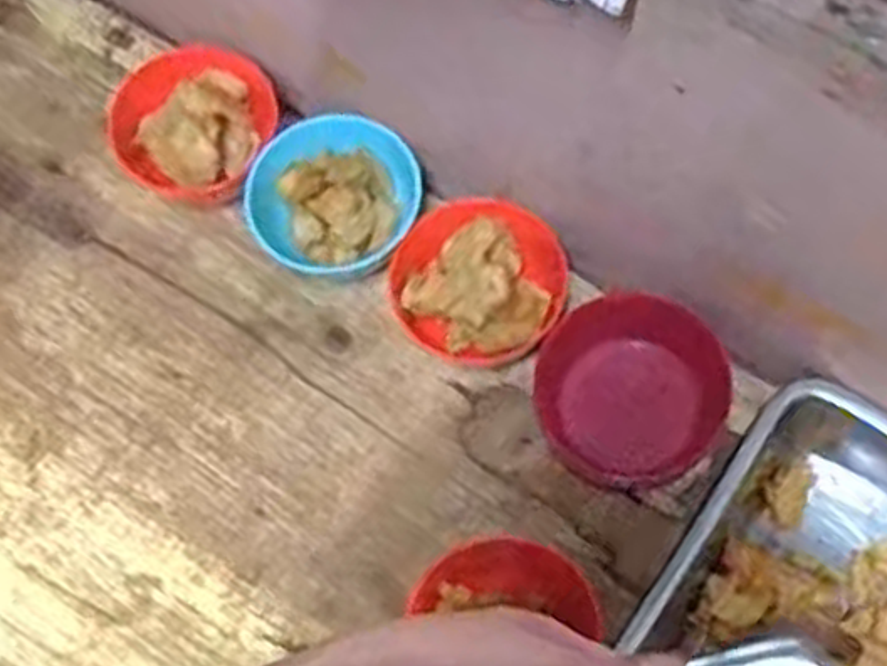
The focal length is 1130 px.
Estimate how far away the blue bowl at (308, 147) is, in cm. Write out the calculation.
Edges: (240, 195), (424, 195)
Actual size ≈ 12.2 cm
Size in pixels = 424 − 240 = 184 px
Depth = focal length × actual size ÷ size in pixels = 1130 × 12.2 ÷ 184 = 74.9 cm
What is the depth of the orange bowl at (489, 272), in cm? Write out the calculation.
Edges: (386, 281), (569, 281)
Actual size ≈ 11.8 cm
Size in pixels = 569 − 386 = 183 px
Depth = focal length × actual size ÷ size in pixels = 1130 × 11.8 ÷ 183 = 72.9 cm
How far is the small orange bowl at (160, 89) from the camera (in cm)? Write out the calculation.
Edges: (104, 125), (278, 125)
Actual size ≈ 11.9 cm
Size in pixels = 278 − 104 = 174 px
Depth = focal length × actual size ÷ size in pixels = 1130 × 11.9 ÷ 174 = 77.3 cm
